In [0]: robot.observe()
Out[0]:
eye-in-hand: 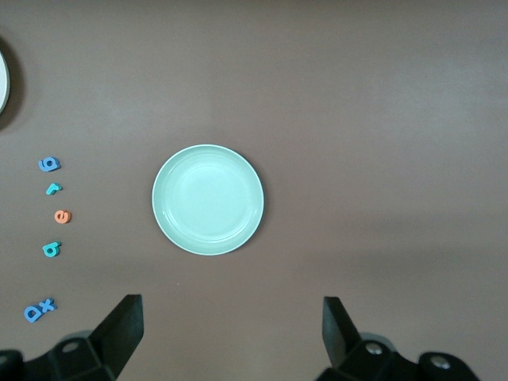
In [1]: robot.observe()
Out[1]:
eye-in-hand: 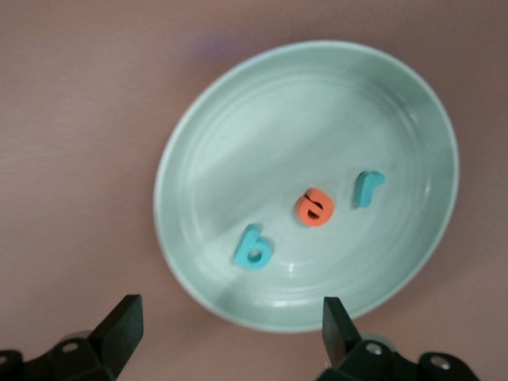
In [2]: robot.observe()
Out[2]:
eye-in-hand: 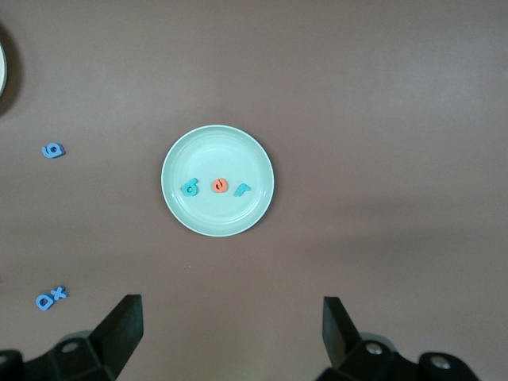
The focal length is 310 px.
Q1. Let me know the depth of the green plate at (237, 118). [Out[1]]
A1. About 7.5 in from the camera.

